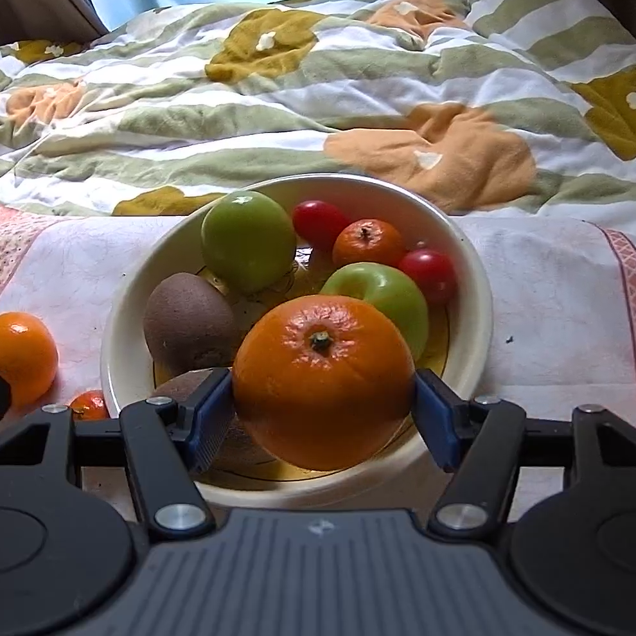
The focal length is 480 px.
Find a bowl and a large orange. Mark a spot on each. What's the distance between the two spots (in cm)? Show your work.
Bowl: at (274, 482), depth ≈ 19.1 cm
Large orange: at (324, 369), depth ≈ 11.9 cm
Gap across the image ≈ 7.0 cm
Depth gap = 19.1 − 11.9 = 7.2 cm
Straight-line distance = √(gap across the image² + depth gap²) = √(7.0² + 7.2²) = 10.0 cm
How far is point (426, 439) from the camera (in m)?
0.112
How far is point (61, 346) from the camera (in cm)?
28.8
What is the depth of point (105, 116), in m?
0.855
